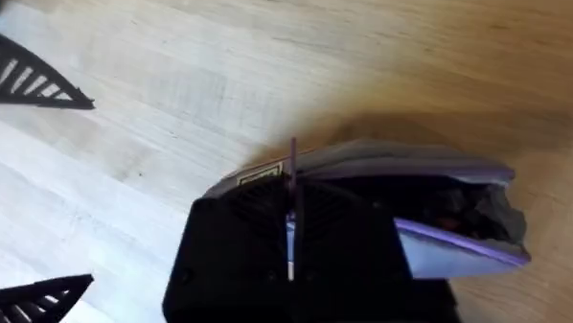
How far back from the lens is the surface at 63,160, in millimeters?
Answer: 387
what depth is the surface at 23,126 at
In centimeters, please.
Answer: 40.6
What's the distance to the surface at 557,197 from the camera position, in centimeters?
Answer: 24.9
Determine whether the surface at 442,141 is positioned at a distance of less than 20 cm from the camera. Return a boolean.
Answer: False
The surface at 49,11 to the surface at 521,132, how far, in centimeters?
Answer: 48.1
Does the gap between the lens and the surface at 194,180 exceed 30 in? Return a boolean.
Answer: False
